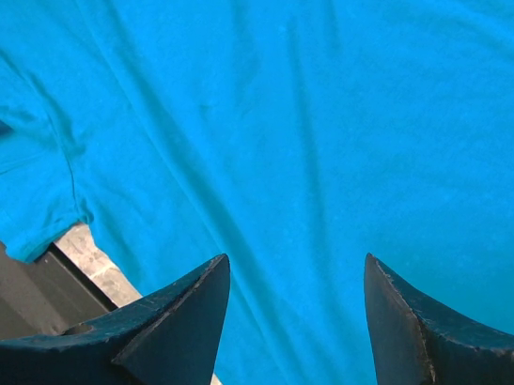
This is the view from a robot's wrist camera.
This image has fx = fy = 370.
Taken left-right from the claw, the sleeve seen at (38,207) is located 219 mm left.
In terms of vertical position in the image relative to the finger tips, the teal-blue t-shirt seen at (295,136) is further up.
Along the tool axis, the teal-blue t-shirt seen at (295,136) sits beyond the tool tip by 125 mm.
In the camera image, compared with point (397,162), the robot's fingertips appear lower.
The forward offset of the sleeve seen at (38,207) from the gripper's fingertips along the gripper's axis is 118 mm.
